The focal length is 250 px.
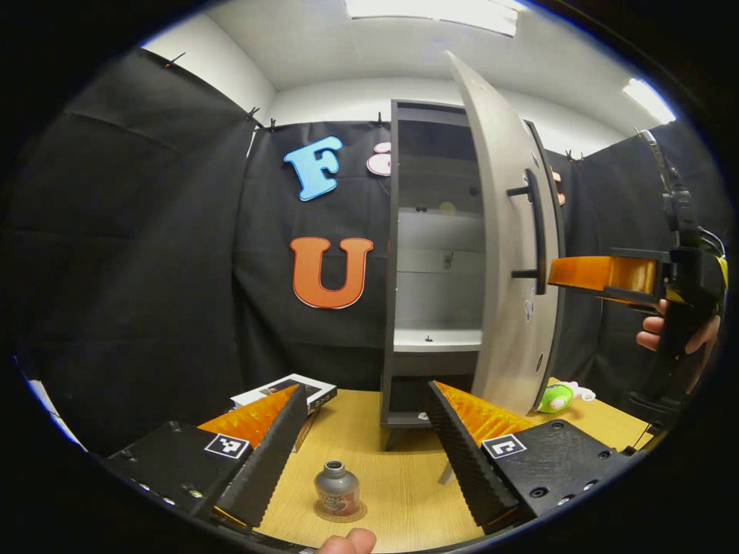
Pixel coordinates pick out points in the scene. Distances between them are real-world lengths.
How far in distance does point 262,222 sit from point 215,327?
500 millimetres

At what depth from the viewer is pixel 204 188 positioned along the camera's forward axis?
72.7cm

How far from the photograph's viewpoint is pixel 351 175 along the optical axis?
38.07 inches

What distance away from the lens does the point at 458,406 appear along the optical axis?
0.110m

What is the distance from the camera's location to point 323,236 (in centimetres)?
92.1

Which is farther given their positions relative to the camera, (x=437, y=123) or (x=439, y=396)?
(x=437, y=123)

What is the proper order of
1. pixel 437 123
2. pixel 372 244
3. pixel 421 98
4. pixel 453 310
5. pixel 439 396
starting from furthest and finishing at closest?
pixel 421 98 → pixel 372 244 → pixel 453 310 → pixel 437 123 → pixel 439 396

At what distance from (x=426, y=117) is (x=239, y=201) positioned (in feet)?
2.623

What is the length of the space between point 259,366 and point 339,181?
0.935 meters

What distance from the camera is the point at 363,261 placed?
2.930 ft

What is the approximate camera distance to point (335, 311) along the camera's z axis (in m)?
0.871

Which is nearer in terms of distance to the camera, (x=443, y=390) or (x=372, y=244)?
(x=443, y=390)

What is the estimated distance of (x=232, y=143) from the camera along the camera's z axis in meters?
0.793

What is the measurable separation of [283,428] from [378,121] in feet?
4.288

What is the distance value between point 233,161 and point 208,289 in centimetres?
60.8

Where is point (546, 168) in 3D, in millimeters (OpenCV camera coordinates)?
(412, -287, 411)

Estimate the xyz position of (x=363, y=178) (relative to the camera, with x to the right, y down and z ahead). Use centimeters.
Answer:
(-2.5, -47.3, 96.4)

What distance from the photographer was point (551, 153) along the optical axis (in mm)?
914

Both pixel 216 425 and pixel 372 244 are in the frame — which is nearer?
pixel 216 425

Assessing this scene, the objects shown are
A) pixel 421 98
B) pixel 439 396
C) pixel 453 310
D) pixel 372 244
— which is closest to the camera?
pixel 439 396

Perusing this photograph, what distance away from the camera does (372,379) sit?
844 mm

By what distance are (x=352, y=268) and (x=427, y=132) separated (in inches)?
22.60

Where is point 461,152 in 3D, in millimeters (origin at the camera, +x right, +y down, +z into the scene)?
(289, -446, 649)
